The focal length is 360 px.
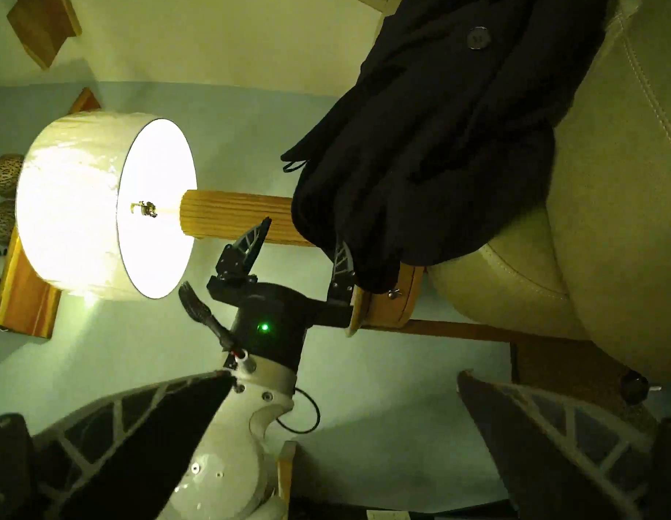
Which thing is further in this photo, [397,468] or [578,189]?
[397,468]

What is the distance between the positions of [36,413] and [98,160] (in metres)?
0.91

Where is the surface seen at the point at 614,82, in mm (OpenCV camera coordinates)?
(222, -145, 248)

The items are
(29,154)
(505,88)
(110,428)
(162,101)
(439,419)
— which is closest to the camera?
(110,428)

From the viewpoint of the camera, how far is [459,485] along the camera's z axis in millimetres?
1018

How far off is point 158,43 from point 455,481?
1.93 metres

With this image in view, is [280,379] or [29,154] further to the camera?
[29,154]

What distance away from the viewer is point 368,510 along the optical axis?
0.78 metres

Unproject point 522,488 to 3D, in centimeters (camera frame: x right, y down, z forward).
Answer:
(4.4, 5.4, 7.4)

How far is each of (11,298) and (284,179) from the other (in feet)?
3.27

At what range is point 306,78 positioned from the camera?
146.9 cm

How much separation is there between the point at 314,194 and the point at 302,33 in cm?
116.5

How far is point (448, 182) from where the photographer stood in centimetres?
32.3

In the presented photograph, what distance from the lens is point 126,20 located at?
48.00 inches

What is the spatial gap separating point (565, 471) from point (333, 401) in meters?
1.11

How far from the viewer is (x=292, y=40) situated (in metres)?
1.30

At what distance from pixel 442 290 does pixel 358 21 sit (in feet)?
3.83

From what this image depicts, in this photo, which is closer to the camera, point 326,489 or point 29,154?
point 29,154

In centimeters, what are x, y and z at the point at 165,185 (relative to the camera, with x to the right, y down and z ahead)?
(-46.3, -20.7, 95.1)

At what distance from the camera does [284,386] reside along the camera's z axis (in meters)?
0.29

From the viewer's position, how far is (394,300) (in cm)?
72.1

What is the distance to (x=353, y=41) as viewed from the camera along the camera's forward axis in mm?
1284

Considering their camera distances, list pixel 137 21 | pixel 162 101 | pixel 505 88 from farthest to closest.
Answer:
1. pixel 162 101
2. pixel 137 21
3. pixel 505 88
